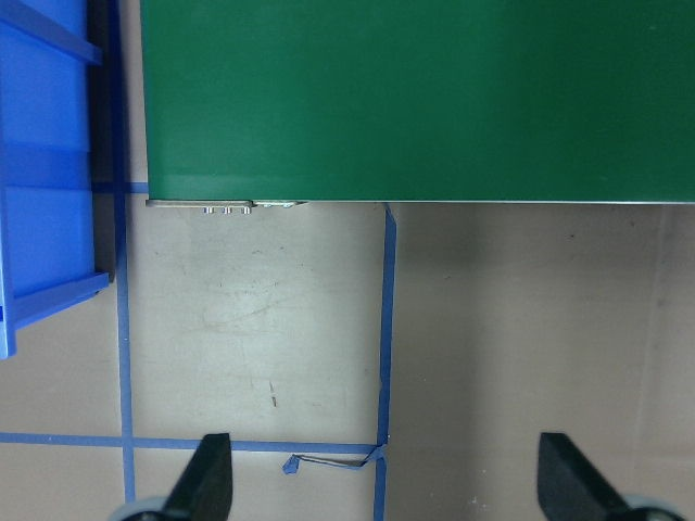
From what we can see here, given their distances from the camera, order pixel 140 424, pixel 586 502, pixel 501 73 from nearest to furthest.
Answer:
pixel 586 502 < pixel 501 73 < pixel 140 424

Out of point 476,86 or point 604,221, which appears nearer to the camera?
point 476,86

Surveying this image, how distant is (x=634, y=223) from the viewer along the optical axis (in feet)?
1.452

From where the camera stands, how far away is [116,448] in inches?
18.78

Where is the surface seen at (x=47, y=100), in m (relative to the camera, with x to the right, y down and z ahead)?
(-0.222, -0.119, 0.367)

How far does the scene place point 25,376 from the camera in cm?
46.8

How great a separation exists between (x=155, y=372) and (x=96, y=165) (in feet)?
0.636

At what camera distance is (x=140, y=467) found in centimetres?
47.9

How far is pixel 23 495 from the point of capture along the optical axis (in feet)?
1.591

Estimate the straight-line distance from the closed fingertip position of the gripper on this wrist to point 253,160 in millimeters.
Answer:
261

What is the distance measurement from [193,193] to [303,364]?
0.610 ft

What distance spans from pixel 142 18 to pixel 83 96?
3.98 inches

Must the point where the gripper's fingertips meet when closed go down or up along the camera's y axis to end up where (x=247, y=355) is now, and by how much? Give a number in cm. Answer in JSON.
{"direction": "down", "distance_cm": 2.8}

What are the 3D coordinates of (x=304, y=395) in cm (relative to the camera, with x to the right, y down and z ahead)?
(-4.3, 12.4, 46.8)

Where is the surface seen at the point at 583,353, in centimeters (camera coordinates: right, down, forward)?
(21.3, 8.3, 46.0)

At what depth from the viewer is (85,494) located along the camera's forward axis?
484mm

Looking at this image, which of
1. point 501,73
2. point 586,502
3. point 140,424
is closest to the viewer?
point 586,502

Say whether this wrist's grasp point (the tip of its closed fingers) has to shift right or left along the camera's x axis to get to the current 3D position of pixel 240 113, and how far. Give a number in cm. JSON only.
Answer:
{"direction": "left", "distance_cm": 9.2}

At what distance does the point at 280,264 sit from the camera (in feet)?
1.482

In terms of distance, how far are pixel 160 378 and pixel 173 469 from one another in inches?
3.58

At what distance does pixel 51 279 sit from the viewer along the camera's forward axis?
382 millimetres

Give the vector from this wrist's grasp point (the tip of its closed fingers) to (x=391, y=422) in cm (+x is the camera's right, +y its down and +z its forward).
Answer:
(2.6, 9.2, 31.1)

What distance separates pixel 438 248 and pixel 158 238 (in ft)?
0.819

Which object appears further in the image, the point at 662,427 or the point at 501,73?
the point at 662,427

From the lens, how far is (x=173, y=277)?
1.490ft

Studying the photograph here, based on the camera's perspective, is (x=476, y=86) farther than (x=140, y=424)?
No

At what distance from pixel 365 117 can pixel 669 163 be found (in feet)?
0.732
